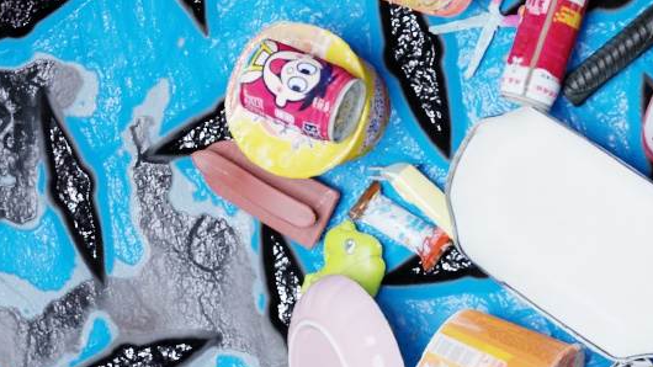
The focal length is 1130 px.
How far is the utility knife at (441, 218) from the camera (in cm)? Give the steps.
Opposite edges: (410, 163), (423, 284)
True span parallel to the image plane ≈ 11.4 cm
Span in pixels = sqrt((423 - 410)^2 + (284 - 163)^2) = 122 px
Distance from the camera = focal length * true span / span in pixels = 1130 * 11.4 / 122 = 105.6 cm
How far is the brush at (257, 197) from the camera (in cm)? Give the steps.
Opposite edges: (192, 153), (326, 226)
True span parallel to the image plane ≈ 14.9 cm
Span in pixels = sqrt((326 - 192)^2 + (226 - 153)^2) = 153 px
Distance from the camera = focal length * true span / span in pixels = 1130 * 14.9 / 153 = 110.0 cm
